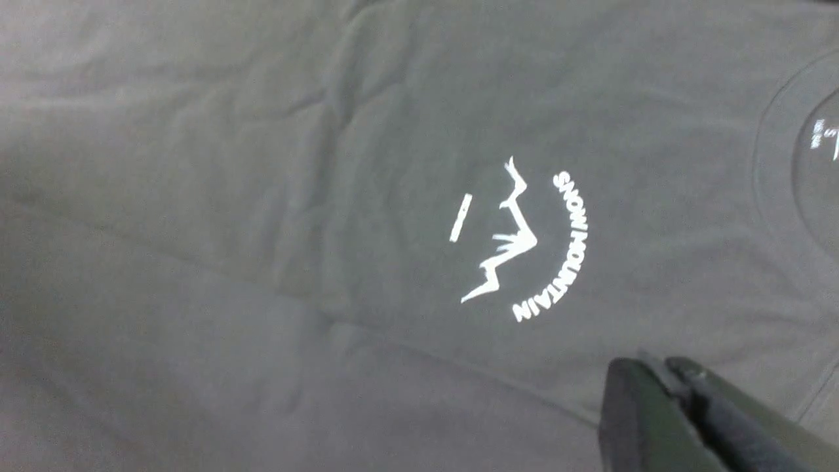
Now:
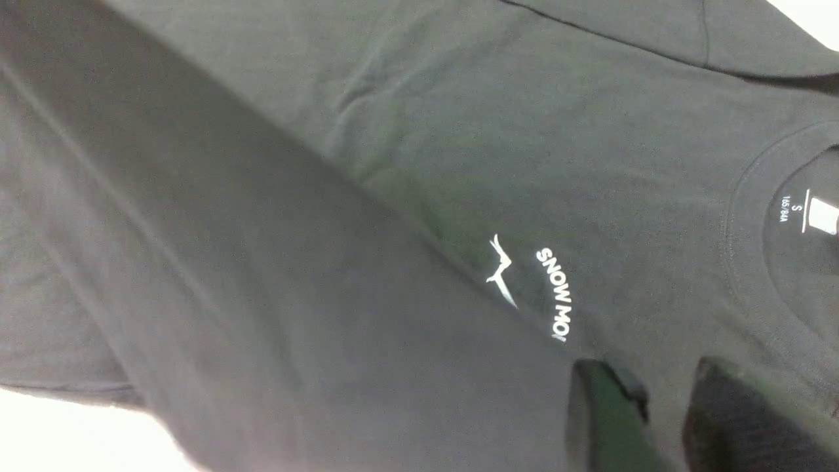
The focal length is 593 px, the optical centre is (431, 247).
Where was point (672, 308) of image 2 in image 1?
[692, 236]
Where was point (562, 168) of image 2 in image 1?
[583, 86]
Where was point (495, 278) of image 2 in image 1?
[509, 204]
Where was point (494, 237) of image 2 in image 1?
[509, 160]
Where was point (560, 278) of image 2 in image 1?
[576, 204]
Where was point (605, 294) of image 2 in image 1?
[624, 221]
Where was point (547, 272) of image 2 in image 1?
[564, 198]
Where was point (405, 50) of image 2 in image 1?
out of view
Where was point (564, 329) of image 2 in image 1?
[578, 257]
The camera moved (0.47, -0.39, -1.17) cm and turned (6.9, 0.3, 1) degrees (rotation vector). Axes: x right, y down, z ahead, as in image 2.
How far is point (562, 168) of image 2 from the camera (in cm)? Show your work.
In image 1: (583, 86)
Lens distortion: small
Without the rotation = (583, 86) rotated by (-6.9, -0.3, -1) degrees = (574, 158)
Disparity in x = 574 − 562 = 12 px
Pixels from centre = 574 − 431 = 143 px
Depth = (focal length × move right − pixels from centre × move ahead) / disparity = (593 × 0.47 − 143 × (-1.17)) / 12 = (278.71 − (-167.31)) / 12 = 446.02 / 12 = 37.2 cm
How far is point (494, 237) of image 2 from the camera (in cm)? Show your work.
In image 1: (509, 160)
Lens distortion: small
Without the rotation = (509, 160) rotated by (-6.9, -0.3, -1) degrees = (504, 231)
Disparity in x = 504 − 494 = 10 px
Pixels from centre = 504 − 431 = 73 px
Depth = (focal length × move right − pixels from centre × move ahead) / disparity = (593 × 0.47 − 73 × (-1.17)) / 10 = (278.71 − (-85.41)) / 10 = 364.12 / 10 = 36.4 cm
